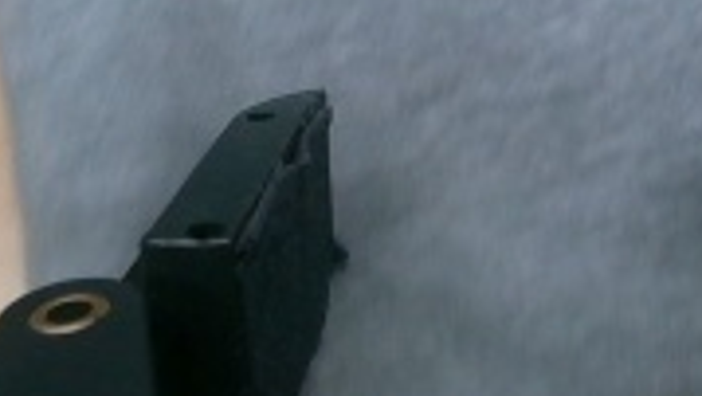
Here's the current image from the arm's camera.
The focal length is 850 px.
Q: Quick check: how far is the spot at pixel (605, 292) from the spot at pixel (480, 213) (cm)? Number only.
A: 1.7
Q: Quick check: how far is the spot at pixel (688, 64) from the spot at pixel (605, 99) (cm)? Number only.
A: 1.2
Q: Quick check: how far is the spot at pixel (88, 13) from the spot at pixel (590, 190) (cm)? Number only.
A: 6.9
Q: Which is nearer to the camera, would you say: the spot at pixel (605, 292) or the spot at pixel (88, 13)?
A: spot at pixel (605, 292)
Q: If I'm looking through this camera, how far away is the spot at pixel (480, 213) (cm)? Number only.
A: 9.8
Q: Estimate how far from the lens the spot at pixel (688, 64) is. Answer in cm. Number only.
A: 10.1
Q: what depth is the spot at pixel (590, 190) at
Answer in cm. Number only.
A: 9.7
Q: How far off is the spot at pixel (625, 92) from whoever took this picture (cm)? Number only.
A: 10.1
